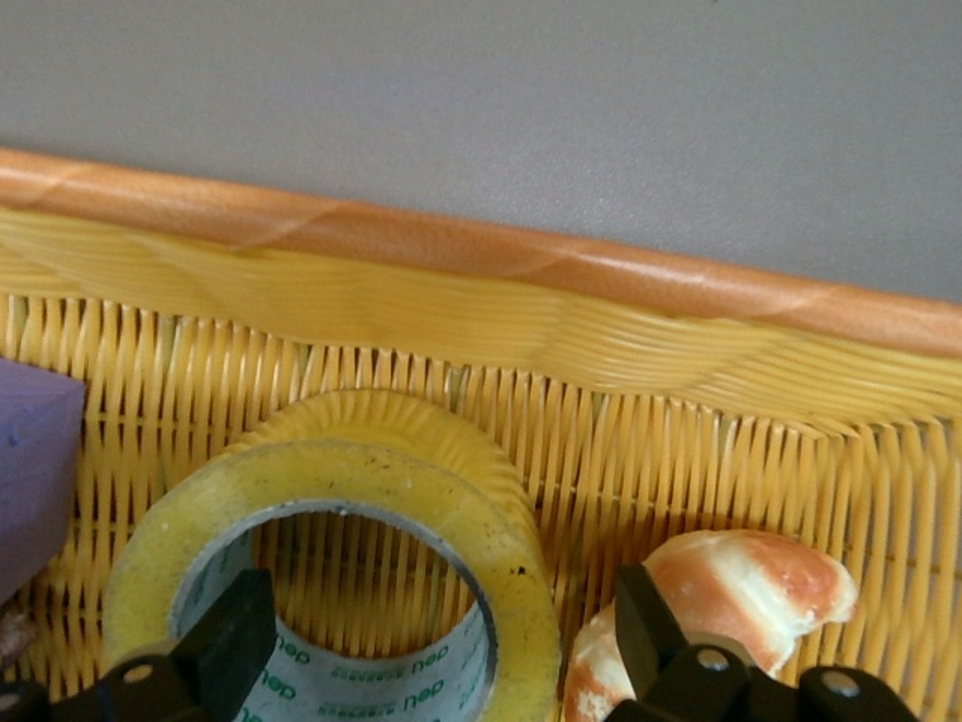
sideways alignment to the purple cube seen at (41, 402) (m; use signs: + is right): -0.109
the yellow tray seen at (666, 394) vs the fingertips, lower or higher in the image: higher
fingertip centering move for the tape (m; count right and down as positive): -0.011, -0.042
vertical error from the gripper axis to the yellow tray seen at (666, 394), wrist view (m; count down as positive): -0.049
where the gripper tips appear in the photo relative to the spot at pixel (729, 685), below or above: above
